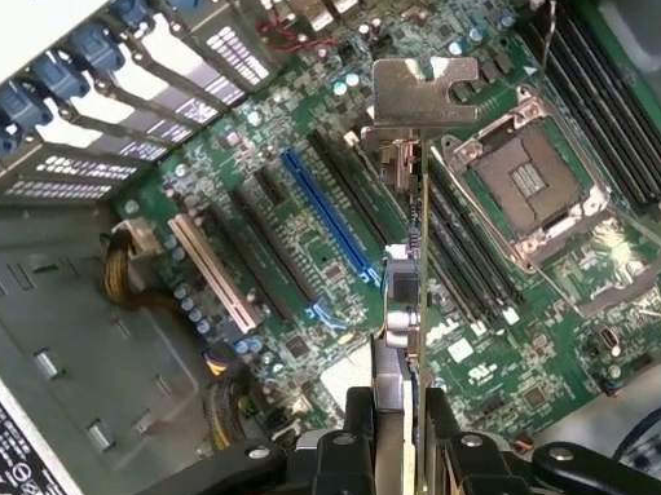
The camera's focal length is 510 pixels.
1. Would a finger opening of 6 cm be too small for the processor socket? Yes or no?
yes
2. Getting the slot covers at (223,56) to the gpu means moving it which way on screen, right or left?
right
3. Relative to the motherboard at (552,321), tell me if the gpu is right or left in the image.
left
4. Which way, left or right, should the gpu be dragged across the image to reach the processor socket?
right
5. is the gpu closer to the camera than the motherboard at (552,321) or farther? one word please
closer
